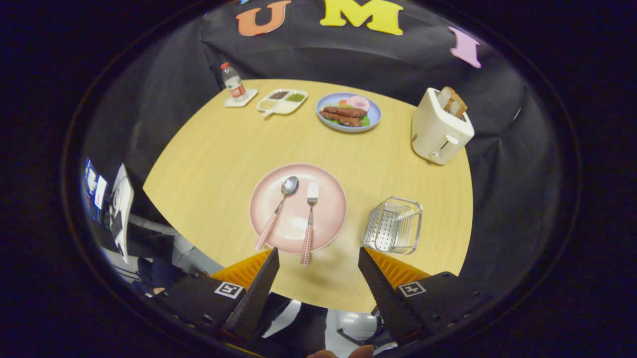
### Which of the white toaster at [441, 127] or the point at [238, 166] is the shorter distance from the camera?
That's the white toaster at [441, 127].

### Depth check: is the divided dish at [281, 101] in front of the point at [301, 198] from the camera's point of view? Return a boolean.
false

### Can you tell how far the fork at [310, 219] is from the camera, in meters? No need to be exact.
Maybe 0.31 meters.

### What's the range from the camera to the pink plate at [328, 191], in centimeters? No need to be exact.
Depth: 34 centimeters.

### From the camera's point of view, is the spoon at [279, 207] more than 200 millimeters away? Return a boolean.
true

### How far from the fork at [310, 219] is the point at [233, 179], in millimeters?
About 225 millimeters.

